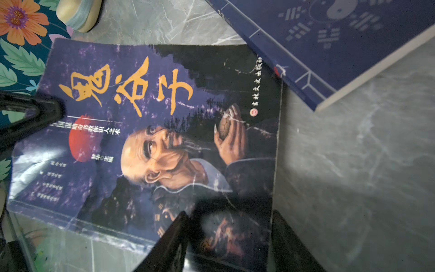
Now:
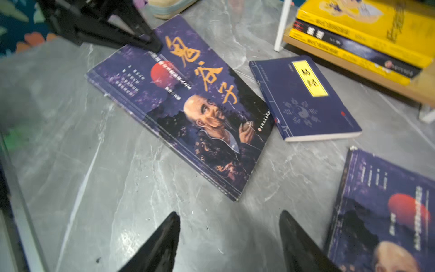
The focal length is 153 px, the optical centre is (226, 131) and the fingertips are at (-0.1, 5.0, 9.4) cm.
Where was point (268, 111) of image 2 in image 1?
[258, 58]
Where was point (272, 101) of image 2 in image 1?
[255, 33]
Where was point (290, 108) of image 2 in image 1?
[301, 18]
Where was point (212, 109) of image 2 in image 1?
[160, 139]
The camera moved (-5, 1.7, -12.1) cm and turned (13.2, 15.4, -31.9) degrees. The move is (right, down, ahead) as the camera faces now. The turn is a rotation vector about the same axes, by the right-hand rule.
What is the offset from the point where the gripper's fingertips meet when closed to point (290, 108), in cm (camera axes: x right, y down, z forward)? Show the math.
In image 1: (301, 18)
Lens distortion: small
Corrected for the turn = (301, 18) rotated by (-13.2, -15.4, 31.9) degrees = (281, 106)
Parallax in x = 281 - 290 = -9 px, too small to triangulate
Depth: about 24.0 cm
Right of the camera: about 9.9 cm
Down from the camera: about -3.3 cm
Offset = (right, down, depth) - fingertips = (9.9, -3.3, 24.0) - (-0.1, 5.0, 9.4) = (10.0, -8.3, 14.6) cm
Would the fingertips close on that exact spot? no
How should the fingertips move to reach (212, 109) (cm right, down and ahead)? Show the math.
In image 1: (160, 139)
Lens distortion: small
Corrected for the turn = (160, 139) rotated by (-13.2, -15.4, 31.9) degrees = (101, 122)
Parallax in x = 101 - 212 = -111 px
Pixels from centre = 101 - 226 = -125 px
Depth = (focal length * move right - pixels from centre * move ahead) / parallax = (153 * (-5) - (-125) * (-12.1)) / (-111) = (-765 - 1512.5) / (-111) = -2277.5 / (-111) = 20.5 cm
Right of the camera: about -1.9 cm
Down from the camera: about -2.7 cm
Offset = (right, down, depth) - fingertips = (-1.9, -2.7, 20.5) - (-0.1, 5.0, 9.4) = (-1.8, -7.7, 11.1) cm
Would the fingertips close on that exact spot? no
